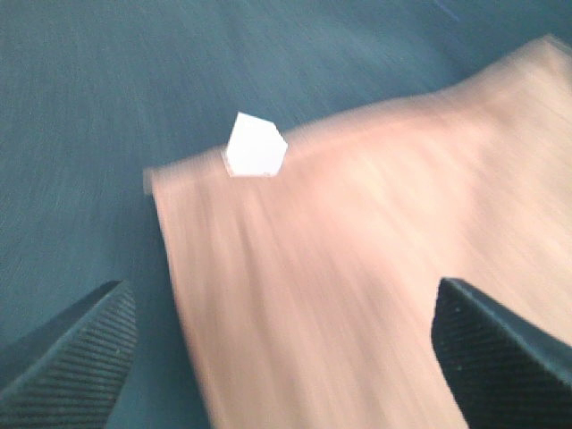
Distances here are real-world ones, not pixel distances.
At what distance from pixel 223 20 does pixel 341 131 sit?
12.9 centimetres

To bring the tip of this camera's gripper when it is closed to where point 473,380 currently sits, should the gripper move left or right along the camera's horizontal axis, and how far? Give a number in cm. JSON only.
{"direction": "right", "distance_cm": 4.2}

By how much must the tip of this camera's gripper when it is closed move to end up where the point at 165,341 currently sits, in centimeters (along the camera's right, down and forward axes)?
(-6.9, 5.4, 13.9)

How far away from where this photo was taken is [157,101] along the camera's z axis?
311 mm

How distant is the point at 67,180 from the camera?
28.9cm

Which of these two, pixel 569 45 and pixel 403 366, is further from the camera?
pixel 569 45

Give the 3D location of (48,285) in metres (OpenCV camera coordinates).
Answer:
(-0.144, 0.055, 0.272)

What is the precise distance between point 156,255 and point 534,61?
1.011 feet

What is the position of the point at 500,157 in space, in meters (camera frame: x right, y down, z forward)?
(0.146, -0.025, 0.300)

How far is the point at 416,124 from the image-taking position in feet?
1.013

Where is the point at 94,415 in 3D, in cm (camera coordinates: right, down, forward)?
(-4.1, 4.7, 9.5)

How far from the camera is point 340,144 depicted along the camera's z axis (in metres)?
0.302

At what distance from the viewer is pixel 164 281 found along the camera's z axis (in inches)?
10.69

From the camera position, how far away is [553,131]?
12.17 inches

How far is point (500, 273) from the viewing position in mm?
269

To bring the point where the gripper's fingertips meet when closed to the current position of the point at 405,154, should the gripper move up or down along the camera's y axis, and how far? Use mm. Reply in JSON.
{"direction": "up", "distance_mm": 59}

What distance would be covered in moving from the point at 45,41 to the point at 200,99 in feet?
0.407

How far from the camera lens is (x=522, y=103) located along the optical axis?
0.318 m

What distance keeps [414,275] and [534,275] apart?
2.85 inches

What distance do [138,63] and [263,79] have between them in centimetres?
9.2

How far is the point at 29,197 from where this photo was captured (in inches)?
11.19

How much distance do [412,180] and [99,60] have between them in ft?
0.778

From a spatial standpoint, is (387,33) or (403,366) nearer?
(403,366)

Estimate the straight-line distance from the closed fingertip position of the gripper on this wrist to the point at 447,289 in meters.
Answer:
0.043
